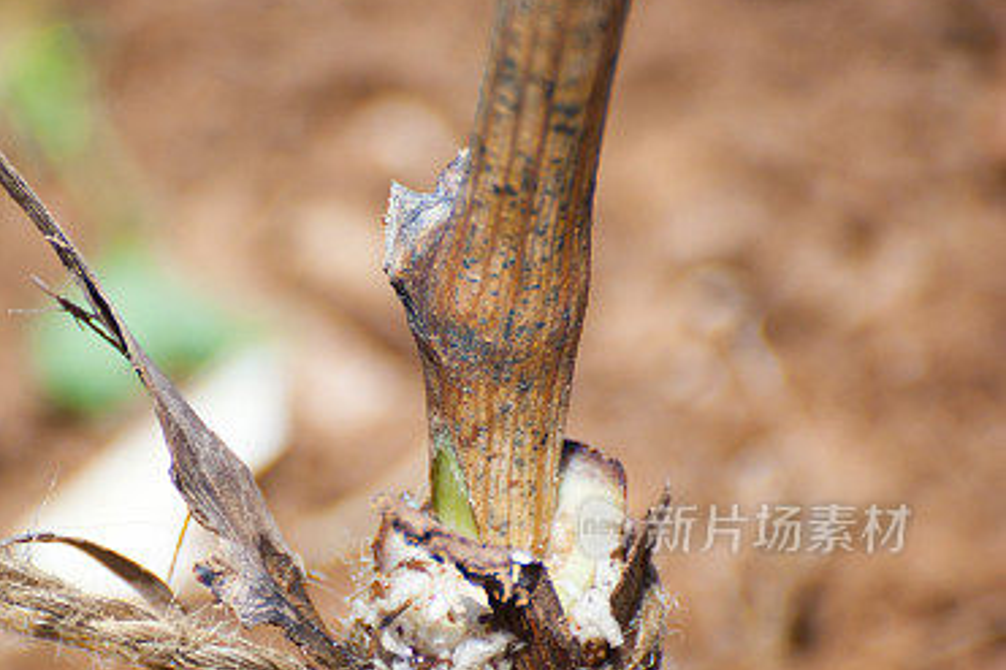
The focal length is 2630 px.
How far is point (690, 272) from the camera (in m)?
0.382
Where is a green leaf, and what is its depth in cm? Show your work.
Location: (150, 321)
Endpoints: (33, 375), (215, 302)
Span in the image = √((215 - 33)² + (375 - 302)²) = 196 px
Real span ≈ 2.8 cm
Distance = focal length · real span / span in the image = 2630 · 2.8 / 196 = 37.6 cm
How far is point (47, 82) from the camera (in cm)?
41.0
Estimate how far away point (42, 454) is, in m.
0.380
